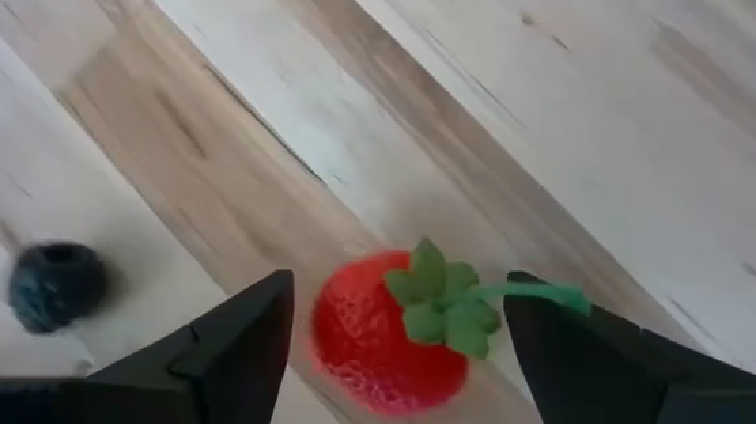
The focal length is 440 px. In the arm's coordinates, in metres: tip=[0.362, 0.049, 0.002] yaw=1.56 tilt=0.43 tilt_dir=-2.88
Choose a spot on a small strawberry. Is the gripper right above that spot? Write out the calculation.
Small strawberry: pixel (403, 317)
Spot straight below the gripper: (410, 294)
Offset right in the image ≈ -0.001 m
Offset up in the image ≈ -0.002 m
Image right, in the arm's axes = (cos(yaw), sin(yaw)) = (cos(1.56), sin(1.56)) = (0.011, 1.000)
Image up, in the arm's axes = (-sin(yaw), cos(yaw)) = (-1.000, 0.011)
Move = offset right * image right + offset up * image up = -0.001 * (0.011, 1.000) + (-0.002) * (-1.000, 0.011) = (0.002, -0.001) m
Target = tip + move = (0.362, 0.049) + (0.002, -0.001) = (0.364, 0.048) m
Distance to move = sqrt(0.002^2 + (-0.001)^2) = 0.002 m
Lined up (within 0.02 m)? 0.002 < 0.02, so yes
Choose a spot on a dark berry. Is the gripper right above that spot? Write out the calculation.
Dark berry: pixel (59, 279)
Spot straight below the gripper: (410, 294)
Offset right in the image ≈ -0.093 m
Offset up in the image ≈ 0.003 m
Image right, in the arm's axes = (cos(yaw), sin(yaw)) = (cos(1.56), sin(1.56)) = (0.011, 1.000)
Image up, in the arm's axes = (-sin(yaw), cos(yaw)) = (-1.000, 0.011)
Move = offset right * image right + offset up * image up = -0.093 * (0.011, 1.000) + 0.003 * (-1.000, 0.011) = (-0.004, -0.093) m
Target = tip + move = (0.362, 0.049) + (-0.004, -0.093) = (0.358, -0.044) m
Distance to move = sqrt((-0.004)^2 + (-0.093)^2) = 0.093 m
Lined up (within 0.02 m)? 0.093 >= 0.02, so no
